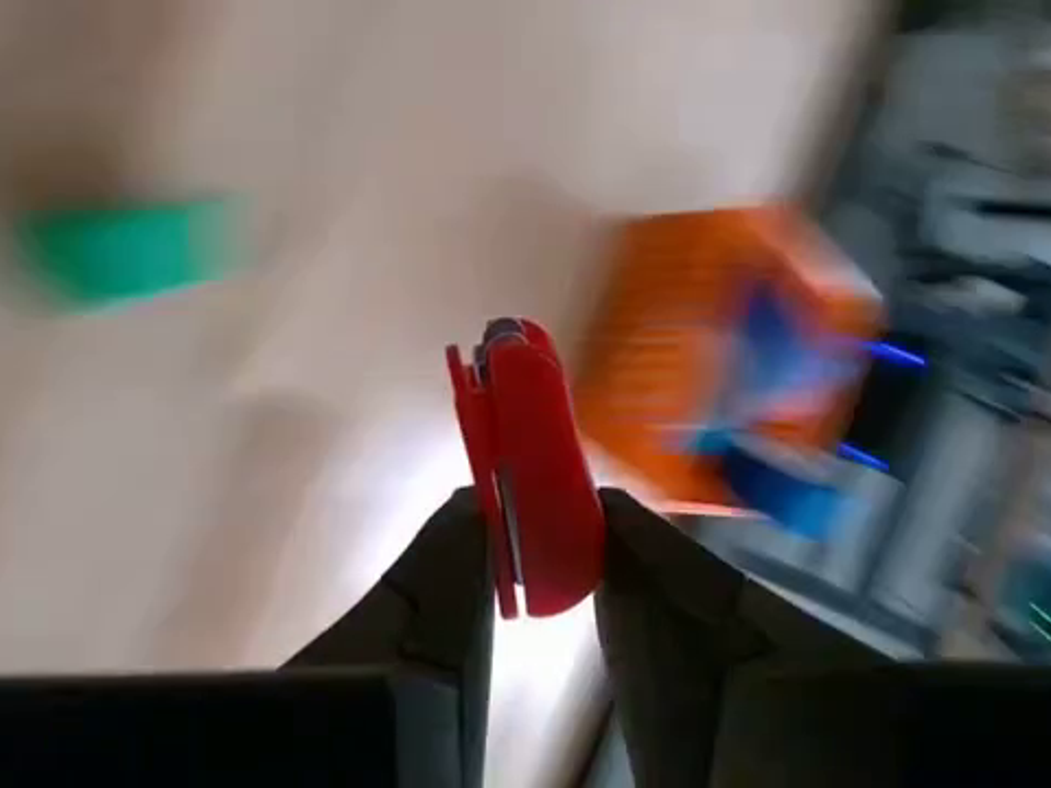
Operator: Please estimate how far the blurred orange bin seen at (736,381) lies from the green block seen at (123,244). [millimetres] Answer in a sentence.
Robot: In the real scene, the blurred orange bin seen at (736,381) and the green block seen at (123,244) are separated by 212 millimetres, point to point.
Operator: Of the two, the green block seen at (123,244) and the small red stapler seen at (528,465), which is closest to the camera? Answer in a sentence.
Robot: Between the green block seen at (123,244) and the small red stapler seen at (528,465), the one that comes first in depth is the small red stapler.
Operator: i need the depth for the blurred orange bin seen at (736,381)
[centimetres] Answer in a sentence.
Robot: From the lens, the blurred orange bin seen at (736,381) is about 26.6 centimetres away.
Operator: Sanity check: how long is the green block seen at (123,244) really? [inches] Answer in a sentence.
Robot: The overall length of the green block seen at (123,244) works out to 1.7 inches.
